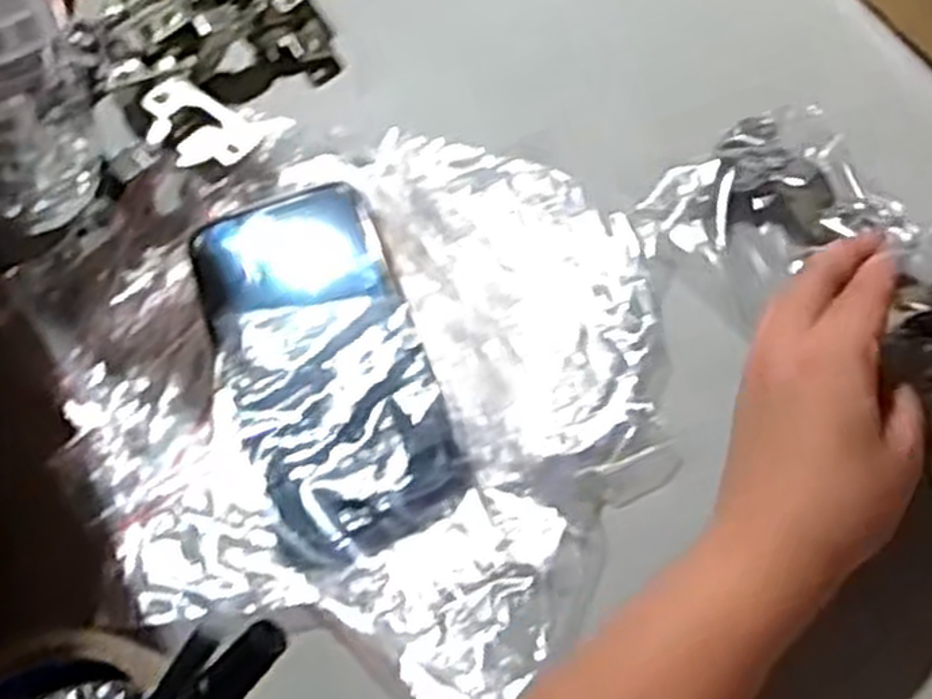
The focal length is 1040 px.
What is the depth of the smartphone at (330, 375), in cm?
44.6
